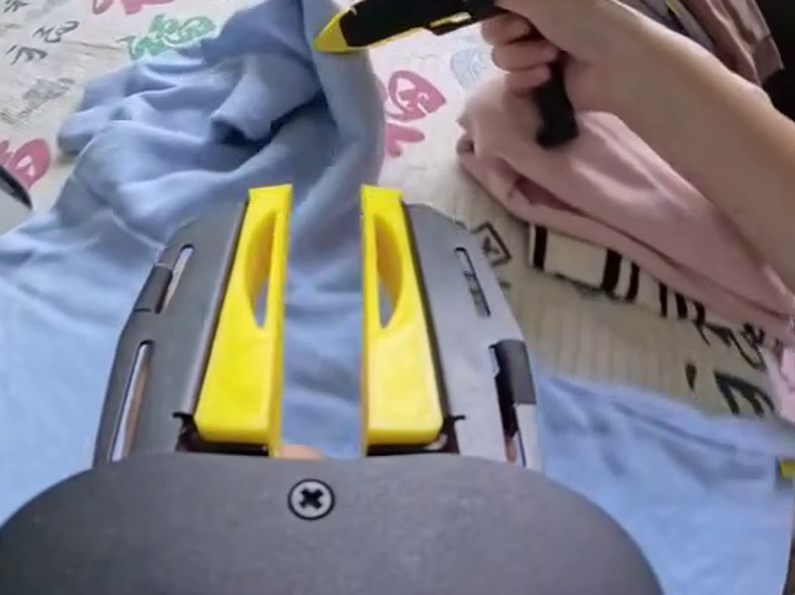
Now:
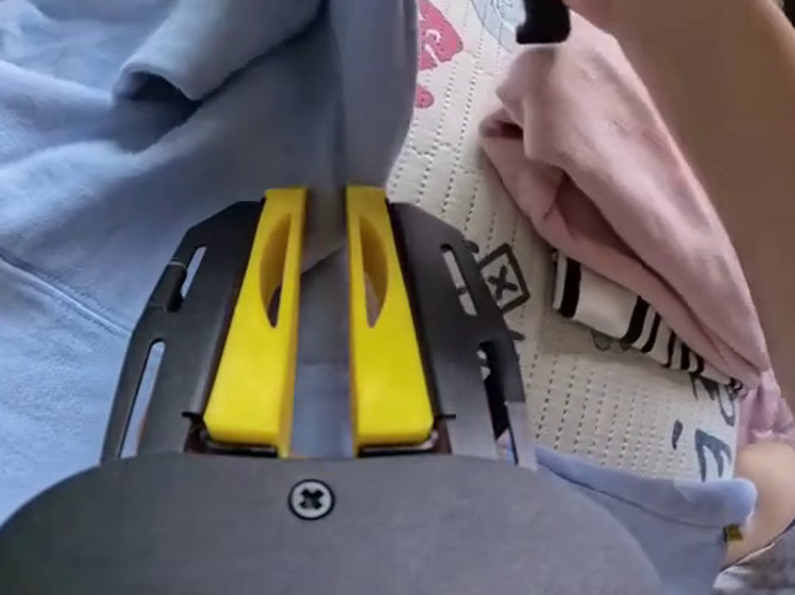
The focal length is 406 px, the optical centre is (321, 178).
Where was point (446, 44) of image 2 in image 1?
[433, 101]
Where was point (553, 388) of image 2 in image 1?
[543, 325]
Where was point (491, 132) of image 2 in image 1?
[464, 150]
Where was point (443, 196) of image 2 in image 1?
[435, 195]
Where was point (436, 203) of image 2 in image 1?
[432, 200]
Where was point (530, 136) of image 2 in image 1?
[479, 143]
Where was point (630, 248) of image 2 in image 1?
[585, 212]
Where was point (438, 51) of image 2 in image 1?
[426, 106]
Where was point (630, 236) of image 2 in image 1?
[579, 198]
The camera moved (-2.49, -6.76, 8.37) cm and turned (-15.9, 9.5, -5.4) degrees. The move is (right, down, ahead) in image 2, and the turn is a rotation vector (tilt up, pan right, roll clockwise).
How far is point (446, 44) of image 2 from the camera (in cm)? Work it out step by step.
Same point in image 1: (433, 101)
Lens distortion: too large to triangulate
Estimated depth ~ 23.3 cm
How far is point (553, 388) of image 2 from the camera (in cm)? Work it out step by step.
Same point in image 1: (543, 325)
Lens distortion: too large to triangulate
Estimated depth ~ 16.2 cm
